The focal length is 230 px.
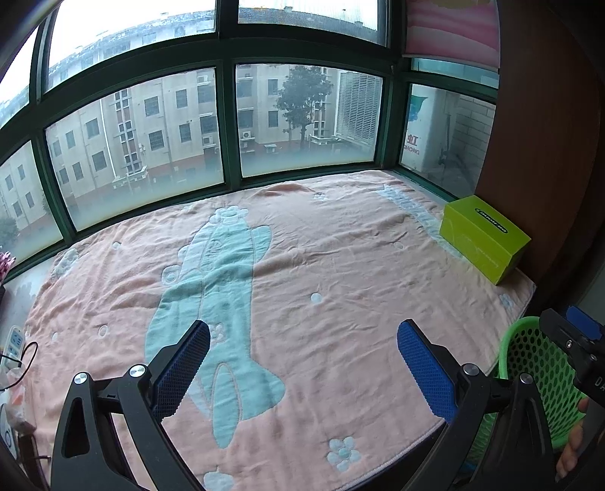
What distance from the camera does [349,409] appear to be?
229mm

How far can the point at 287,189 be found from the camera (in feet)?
2.217

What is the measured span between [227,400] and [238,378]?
0.033 metres

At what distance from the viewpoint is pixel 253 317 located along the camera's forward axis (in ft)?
1.109

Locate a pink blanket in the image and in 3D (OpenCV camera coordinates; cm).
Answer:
(321, 264), at (3.6, 1.4, 42.9)

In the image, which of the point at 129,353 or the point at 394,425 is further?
the point at 129,353

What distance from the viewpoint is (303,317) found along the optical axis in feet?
1.110

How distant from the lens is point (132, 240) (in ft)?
1.581

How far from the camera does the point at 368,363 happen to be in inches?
10.95

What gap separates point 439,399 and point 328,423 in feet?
0.683

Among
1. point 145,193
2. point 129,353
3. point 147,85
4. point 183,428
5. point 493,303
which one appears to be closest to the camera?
point 183,428

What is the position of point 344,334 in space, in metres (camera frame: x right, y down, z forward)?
(0.061, 0.110, 0.314)

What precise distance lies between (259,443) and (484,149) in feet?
4.752

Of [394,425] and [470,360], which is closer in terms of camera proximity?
[394,425]

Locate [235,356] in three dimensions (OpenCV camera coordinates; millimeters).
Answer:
(-90, 134, 285)

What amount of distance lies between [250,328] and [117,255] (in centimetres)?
40.6

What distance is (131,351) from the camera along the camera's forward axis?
0.267 metres

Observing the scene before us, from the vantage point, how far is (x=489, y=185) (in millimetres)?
441

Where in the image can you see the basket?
(537, 362)
